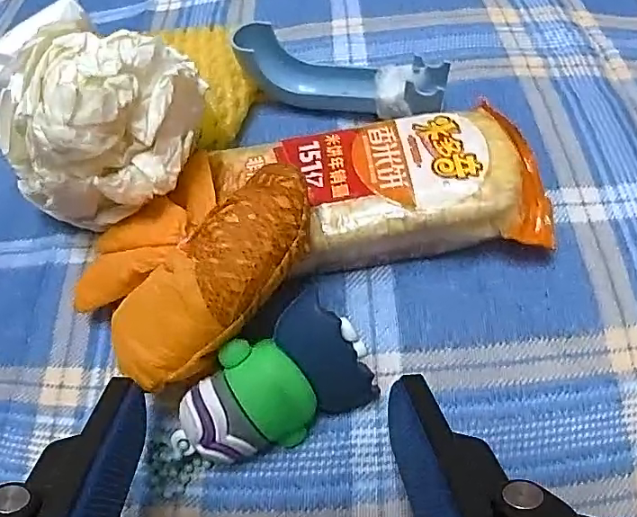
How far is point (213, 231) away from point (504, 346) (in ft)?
0.249

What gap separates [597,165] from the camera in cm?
16.1

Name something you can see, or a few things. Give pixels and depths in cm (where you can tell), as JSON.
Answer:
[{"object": "crumpled paper ball", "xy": [96, 118], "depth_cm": 12.1}, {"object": "orange net bag", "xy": [213, 262]}, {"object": "rice cracker packet", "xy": [420, 181], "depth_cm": 13.8}]

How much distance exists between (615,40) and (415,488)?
0.200m

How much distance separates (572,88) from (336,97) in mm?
89

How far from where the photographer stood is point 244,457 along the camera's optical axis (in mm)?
125

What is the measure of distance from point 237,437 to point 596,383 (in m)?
0.087

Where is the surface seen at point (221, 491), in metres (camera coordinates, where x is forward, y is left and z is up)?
(0.120, 0.022, -0.054)

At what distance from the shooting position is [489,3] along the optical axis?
8.63 inches

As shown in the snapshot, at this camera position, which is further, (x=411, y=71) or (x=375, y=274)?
(x=411, y=71)

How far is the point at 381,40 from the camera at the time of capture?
209 mm

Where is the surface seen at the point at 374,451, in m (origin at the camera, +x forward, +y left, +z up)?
(0.122, -0.013, -0.044)

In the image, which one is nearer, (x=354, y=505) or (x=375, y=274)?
(x=354, y=505)

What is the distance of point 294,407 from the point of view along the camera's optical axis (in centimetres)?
11.7

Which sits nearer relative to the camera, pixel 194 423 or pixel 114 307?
pixel 194 423

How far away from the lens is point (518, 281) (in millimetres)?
142

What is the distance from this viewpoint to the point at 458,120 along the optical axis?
0.147m

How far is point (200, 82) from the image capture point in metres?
0.145
